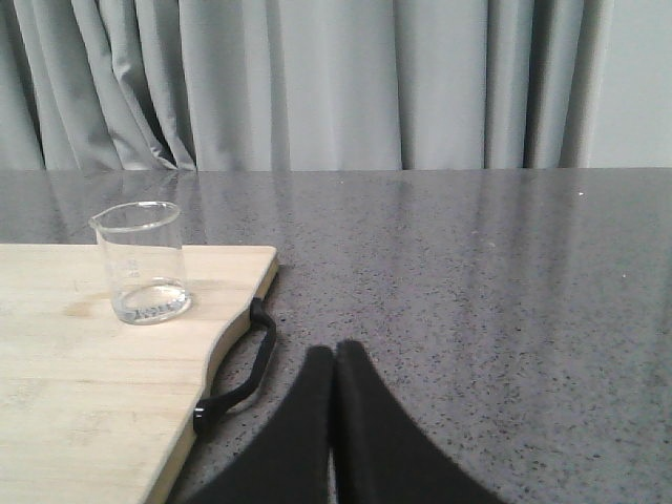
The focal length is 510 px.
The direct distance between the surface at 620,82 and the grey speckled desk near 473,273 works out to 0.417 metres.
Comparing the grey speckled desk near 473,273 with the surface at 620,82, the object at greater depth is the surface at 620,82.
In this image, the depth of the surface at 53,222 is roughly 0.539 metres.
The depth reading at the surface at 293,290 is 0.377 metres.
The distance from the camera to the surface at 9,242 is 0.488 metres.
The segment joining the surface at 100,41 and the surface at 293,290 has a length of 0.499 metres.
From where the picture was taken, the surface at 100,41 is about 0.671 metres away.
